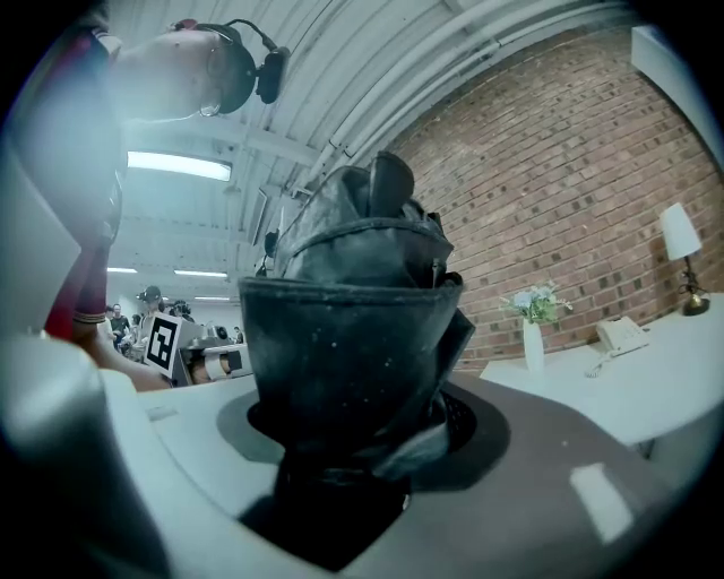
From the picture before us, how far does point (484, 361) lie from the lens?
28.42 inches

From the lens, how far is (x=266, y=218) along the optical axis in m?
2.08

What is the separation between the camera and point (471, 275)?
0.81 metres

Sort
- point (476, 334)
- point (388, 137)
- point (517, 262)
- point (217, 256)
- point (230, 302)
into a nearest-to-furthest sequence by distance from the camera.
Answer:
1. point (517, 262)
2. point (476, 334)
3. point (388, 137)
4. point (217, 256)
5. point (230, 302)

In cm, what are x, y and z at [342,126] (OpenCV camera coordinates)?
(-16.2, -124.4, 104.8)

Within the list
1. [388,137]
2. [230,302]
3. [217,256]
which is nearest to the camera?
[388,137]

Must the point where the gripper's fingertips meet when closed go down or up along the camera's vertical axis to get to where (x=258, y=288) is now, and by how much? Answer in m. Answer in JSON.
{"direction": "up", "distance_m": 0.052}

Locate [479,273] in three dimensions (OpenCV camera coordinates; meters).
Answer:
(0.596, -0.060, 0.780)

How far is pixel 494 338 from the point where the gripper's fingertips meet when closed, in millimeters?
907

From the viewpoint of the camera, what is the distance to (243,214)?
7.328ft

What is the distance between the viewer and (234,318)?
15.708 ft

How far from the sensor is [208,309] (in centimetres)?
428.2

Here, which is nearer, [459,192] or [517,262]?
[517,262]

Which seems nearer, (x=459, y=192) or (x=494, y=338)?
(x=494, y=338)

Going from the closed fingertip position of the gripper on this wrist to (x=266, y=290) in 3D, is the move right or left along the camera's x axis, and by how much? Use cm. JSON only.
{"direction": "left", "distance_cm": 2.4}

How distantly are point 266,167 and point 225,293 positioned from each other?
4833 millimetres

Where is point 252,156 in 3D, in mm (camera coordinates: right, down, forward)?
(-1203, -1403, 1416)

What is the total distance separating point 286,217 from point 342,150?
0.83 metres

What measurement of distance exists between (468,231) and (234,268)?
16.349 ft

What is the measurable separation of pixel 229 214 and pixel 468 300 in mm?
3159

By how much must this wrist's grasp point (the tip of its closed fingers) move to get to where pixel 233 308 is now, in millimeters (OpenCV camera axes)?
(-4251, 719, 4721)

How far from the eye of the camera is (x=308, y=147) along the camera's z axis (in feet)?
4.84

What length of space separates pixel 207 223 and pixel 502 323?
373.4 centimetres

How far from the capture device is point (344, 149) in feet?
4.30

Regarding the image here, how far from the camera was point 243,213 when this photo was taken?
2.21 metres

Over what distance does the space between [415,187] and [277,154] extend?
1.36 metres

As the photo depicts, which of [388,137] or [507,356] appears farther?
[388,137]
